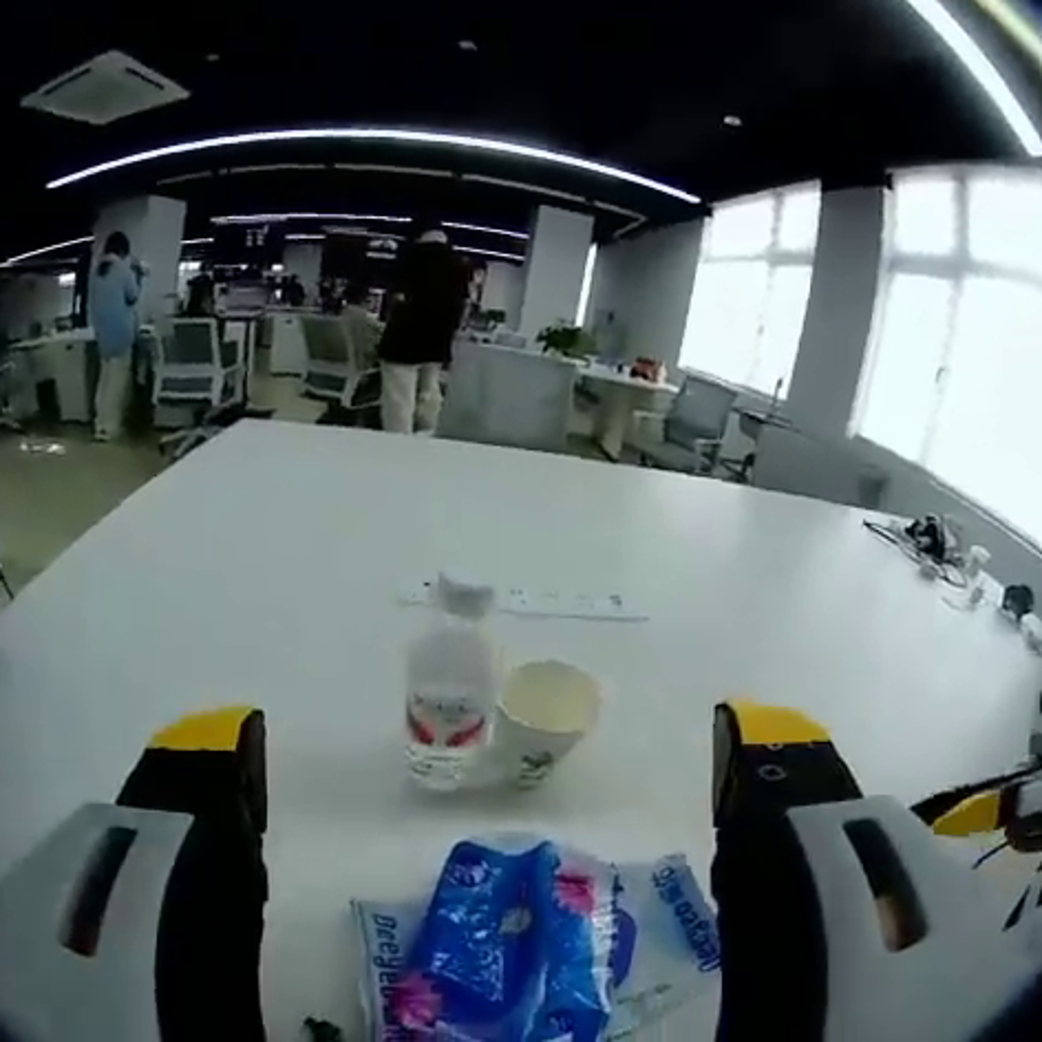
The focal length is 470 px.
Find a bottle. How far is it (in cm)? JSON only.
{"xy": [453, 661], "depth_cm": 23.2}
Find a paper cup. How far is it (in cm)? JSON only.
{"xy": [550, 700], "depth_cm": 28.6}
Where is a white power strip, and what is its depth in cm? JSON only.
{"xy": [522, 601], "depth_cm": 51.9}
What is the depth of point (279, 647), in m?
0.380
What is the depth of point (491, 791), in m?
0.289
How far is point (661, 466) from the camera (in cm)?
293.6
